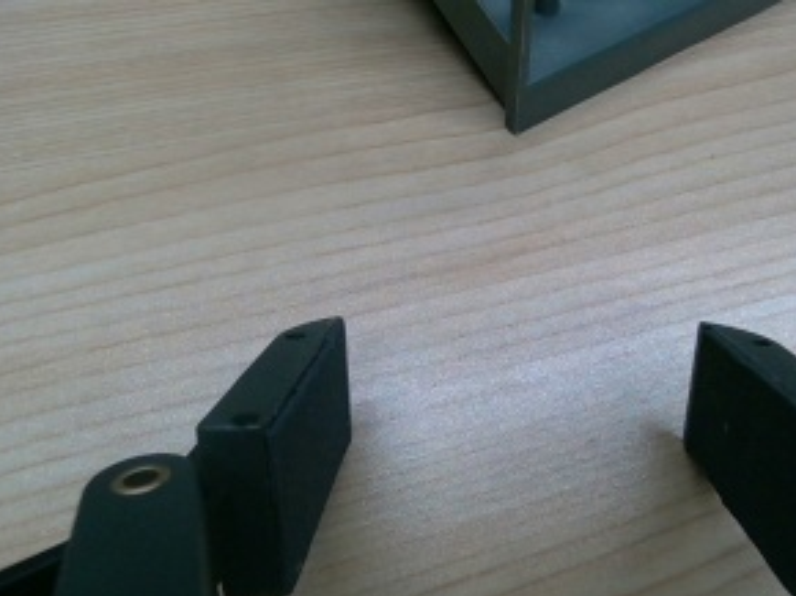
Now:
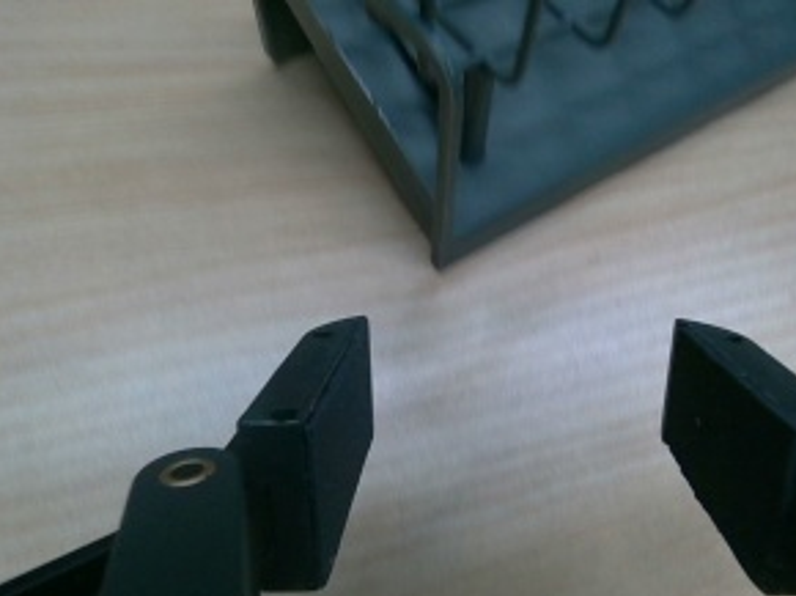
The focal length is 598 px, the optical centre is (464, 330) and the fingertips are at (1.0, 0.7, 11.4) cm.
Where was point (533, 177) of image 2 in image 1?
[615, 27]
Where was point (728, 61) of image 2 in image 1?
out of view
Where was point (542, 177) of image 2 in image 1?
[624, 27]
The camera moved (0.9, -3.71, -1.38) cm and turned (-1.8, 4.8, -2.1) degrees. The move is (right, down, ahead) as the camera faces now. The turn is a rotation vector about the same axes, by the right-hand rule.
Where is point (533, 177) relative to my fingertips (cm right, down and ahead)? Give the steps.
Match in image 1: (615, 27)
Lens distortion: small
With the camera's turn undone = (615, 27) rotated by (1.8, -4.8, 2.1) degrees = (576, 14)
Shift in y = 14 − 177 = -163 px
Pixels from centre = 14 − 330 = -316 px
Depth = (focal length × move down − pixels from centre × move ahead) ÷ shift = (598 × (-3.71) − (-316) × (-1.38)) ÷ (-163) = (-2218.58 − 436.08) ÷ (-163) = -2654.66 ÷ (-163) = 16.3 cm
Right of the camera = (x − centre x) × depth ÷ focal length = (533 − 464) × 16.3 ÷ 598 = 1.9 cm
Down from the camera = (y − centre y) × depth ÷ focal length = (177 − 330) × 16.3 ÷ 598 = -4.2 cm
From the fingertips = (right, down, depth) − fingertips = (1.9, -4.2, 16.3) − (1.0, 0.7, 11.4) = (0.9, -4.9, 4.9) cm
If I closed now, would that point be between the fingertips? no
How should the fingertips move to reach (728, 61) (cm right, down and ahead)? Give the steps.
Match in image 1: out of view, so can't triangulate
Depth by eye ≈ 19.0 cm
Right of the camera = (x − centre x) × depth ÷ focal length = (728 − 464) × 19.0 ÷ 598 = 8.4 cm
Down from the camera = (y − centre y) × depth ÷ focal length = (61 − 330) × 19.0 ÷ 598 = -8.5 cm
From the fingertips = (right, down, depth) − fingertips = (8.4, -8.5, 19.0) − (1.0, 0.7, 11.4) = (7.4, -9.2, 7.6) cm
If I closed now, would that point be between the fingertips? no
